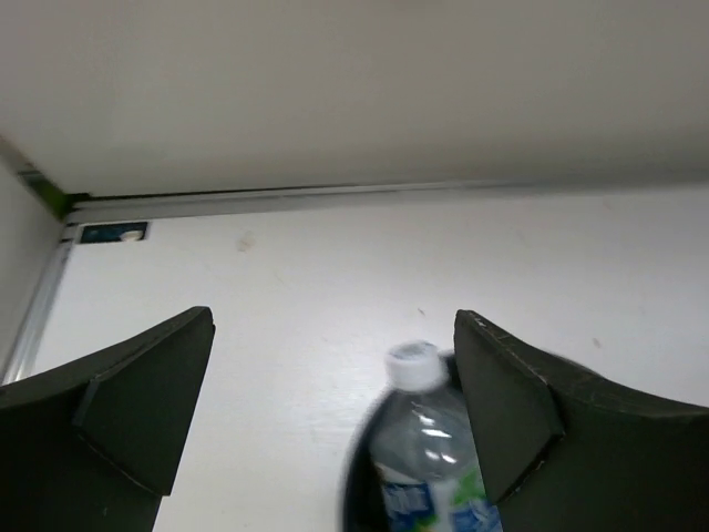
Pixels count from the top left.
The distance from the gripper fingertips to the bottle is what?
Options: 96 cm | 25 cm | 13 cm | 49 cm

13 cm

